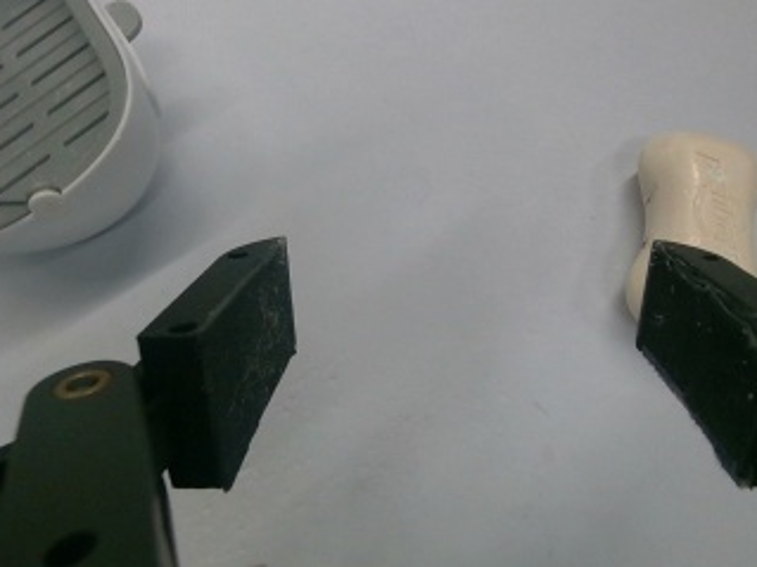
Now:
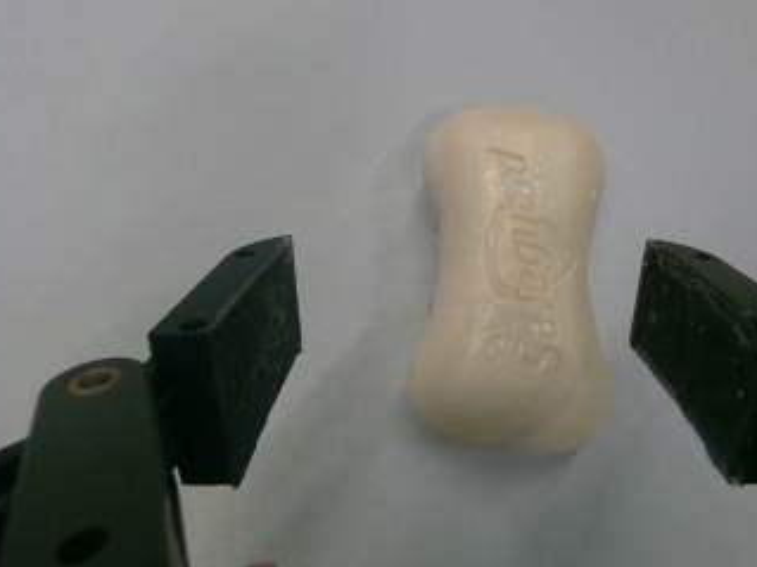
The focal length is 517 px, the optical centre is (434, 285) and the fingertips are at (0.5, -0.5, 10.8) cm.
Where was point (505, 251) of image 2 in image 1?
[706, 210]
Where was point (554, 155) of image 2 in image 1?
[737, 162]
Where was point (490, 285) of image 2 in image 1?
[697, 228]
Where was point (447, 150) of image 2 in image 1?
[664, 150]
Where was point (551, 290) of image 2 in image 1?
[735, 238]
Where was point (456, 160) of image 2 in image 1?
[672, 155]
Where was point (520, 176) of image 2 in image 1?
[716, 170]
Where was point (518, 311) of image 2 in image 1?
[715, 246]
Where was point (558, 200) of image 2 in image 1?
[740, 188]
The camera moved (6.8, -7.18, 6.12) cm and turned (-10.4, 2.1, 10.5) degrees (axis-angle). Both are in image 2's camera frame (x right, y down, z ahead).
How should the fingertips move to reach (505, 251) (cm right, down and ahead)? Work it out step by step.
In image 1: (706, 210)
Lens distortion: small
With the camera's turn undone = (706, 210) rotated by (10.4, -2.1, -10.5) degrees = (668, 64)
Parallax in y = 64 - 251 = -187 px
Pixels from centre = 64 - 285 = -221 px
Depth = (focal length · move down - pixels from centre · move ahead) / parallax = (517 · (-7.18) - (-221) · 6.12) / (-187) = (-3712.06 - (-1352.52)) / (-187) = -2359.54 / (-187) = 12.6 cm
Right of the camera = (x - centre x) · depth / focal length = (505 - 434) · 12.6 / 517 = 1.7 cm
Down from the camera = (y - centre y) · depth / focal length = (251 - 285) · 12.6 / 517 = -0.8 cm
Offset = (right, down, depth) - fingertips = (1.7, -0.8, 12.6) - (0.5, -0.5, 10.8) = (1.2, -0.3, 1.8) cm
Between the fingers? no
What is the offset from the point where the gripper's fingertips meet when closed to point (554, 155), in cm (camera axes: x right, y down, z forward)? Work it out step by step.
In image 1: (737, 162)
Lens distortion: small
With the camera's turn undone = (737, 162) rotated by (10.4, -2.1, -10.5) degrees = (695, 5)
Parallax in y = 5 - 155 = -150 px
Pixels from centre = 5 - 285 = -280 px
Depth = (focal length · move down - pixels from centre · move ahead) / parallax = (517 · (-7.18) - (-280) · 6.12) / (-150) = (-3712.06 - (-1713.6)) / (-150) = -1998.46 / (-150) = 13.3 cm
Right of the camera = (x - centre x) · depth / focal length = (554 - 434) · 13.3 / 517 = 3.1 cm
Down from the camera = (y - centre y) · depth / focal length = (155 - 285) · 13.3 / 517 = -3.3 cm
Offset = (right, down, depth) - fingertips = (3.1, -3.3, 13.3) - (0.5, -0.5, 10.8) = (2.6, -2.8, 2.5) cm
Between the fingers? no
